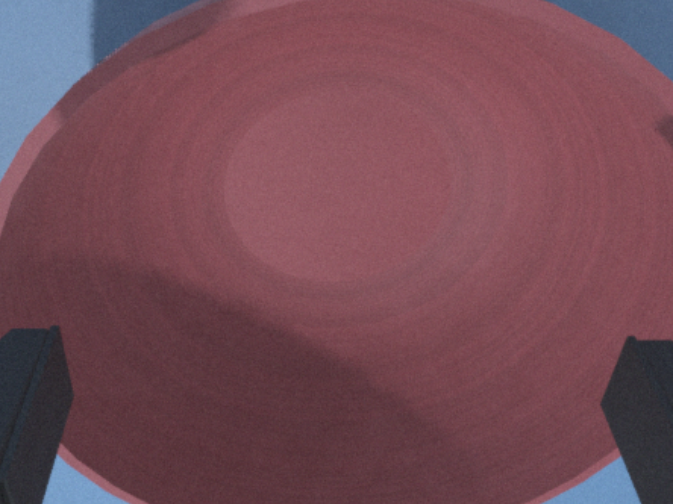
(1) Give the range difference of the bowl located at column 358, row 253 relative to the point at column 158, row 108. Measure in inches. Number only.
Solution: 1.8
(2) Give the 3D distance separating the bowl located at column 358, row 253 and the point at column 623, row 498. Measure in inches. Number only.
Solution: 6.4
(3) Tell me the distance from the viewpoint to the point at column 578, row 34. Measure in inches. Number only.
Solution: 4.7
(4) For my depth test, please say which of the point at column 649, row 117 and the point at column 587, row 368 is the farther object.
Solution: point at column 587, row 368
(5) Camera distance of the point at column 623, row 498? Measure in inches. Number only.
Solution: 11.7
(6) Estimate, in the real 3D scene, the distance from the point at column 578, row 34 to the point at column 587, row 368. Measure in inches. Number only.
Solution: 3.9
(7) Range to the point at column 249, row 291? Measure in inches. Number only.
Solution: 8.5
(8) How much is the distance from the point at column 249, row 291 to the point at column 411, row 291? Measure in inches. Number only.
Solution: 1.8
